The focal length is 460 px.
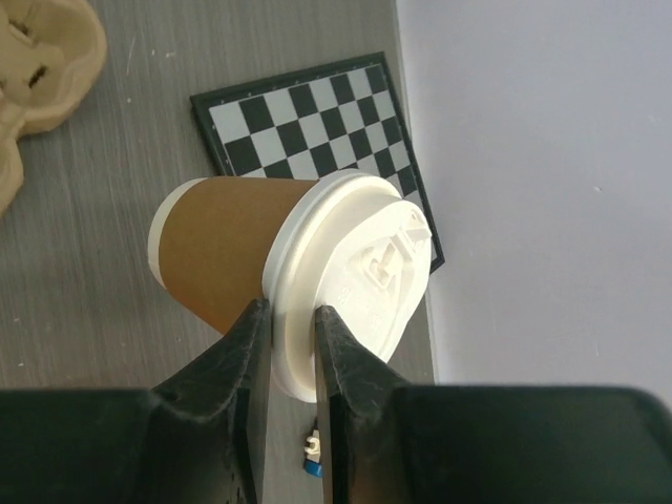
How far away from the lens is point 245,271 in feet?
0.499

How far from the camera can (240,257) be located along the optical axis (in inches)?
6.10

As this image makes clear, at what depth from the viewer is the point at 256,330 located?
11.4cm

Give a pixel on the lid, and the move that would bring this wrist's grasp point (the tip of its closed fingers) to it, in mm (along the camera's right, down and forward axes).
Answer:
(356,272), offset (21, -13, 8)

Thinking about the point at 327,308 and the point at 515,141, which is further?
the point at 515,141

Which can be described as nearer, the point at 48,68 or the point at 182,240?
the point at 182,240

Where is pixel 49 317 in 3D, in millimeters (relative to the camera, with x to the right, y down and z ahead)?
(-229, 52, 344)

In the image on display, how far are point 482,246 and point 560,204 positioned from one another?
4.56 inches

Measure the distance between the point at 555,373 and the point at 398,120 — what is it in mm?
399

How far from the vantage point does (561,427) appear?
34mm

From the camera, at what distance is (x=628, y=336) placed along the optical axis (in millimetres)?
553

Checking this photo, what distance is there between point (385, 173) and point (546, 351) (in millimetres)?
317

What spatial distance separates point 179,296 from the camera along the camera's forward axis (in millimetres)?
188

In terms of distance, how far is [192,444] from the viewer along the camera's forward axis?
46 millimetres

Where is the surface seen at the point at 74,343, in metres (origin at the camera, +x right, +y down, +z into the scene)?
(-0.215, 0.076, 0.356)

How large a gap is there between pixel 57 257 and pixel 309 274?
0.992ft

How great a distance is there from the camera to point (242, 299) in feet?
0.502

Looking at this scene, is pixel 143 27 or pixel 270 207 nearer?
pixel 270 207
